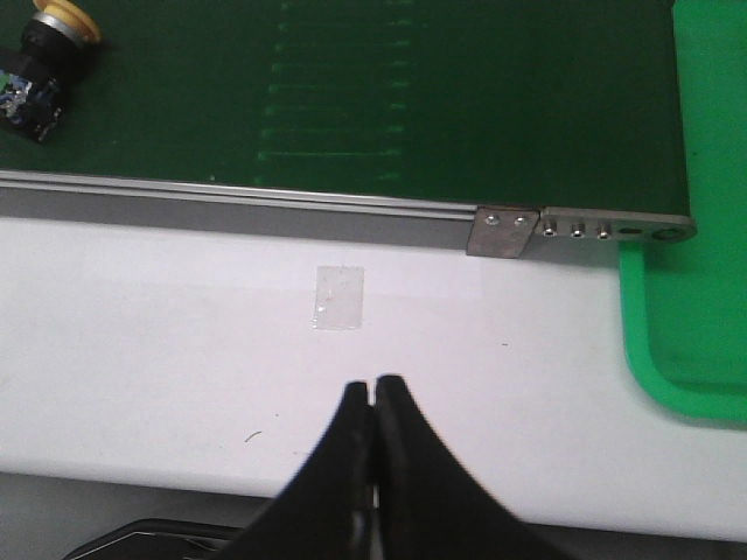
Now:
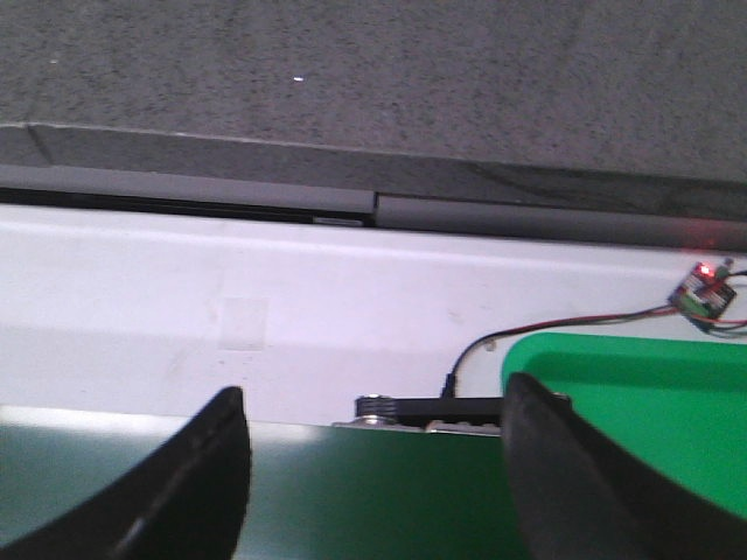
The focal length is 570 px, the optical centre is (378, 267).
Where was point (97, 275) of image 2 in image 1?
out of view
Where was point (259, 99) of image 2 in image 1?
out of view
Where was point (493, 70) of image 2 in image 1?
out of view
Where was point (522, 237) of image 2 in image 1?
out of view
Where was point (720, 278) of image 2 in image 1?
out of view
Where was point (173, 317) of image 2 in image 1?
out of view
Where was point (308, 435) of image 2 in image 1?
out of view
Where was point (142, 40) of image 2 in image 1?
out of view
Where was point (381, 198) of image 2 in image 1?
out of view
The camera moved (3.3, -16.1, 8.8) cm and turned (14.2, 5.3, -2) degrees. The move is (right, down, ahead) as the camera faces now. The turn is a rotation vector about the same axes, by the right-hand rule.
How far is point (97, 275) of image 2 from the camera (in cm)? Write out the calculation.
In image 1: out of view, so can't triangulate
Estimated depth ~ 40.8 cm
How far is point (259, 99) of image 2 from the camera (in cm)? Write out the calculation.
In image 1: out of view, so can't triangulate
Estimated depth ~ 38.7 cm
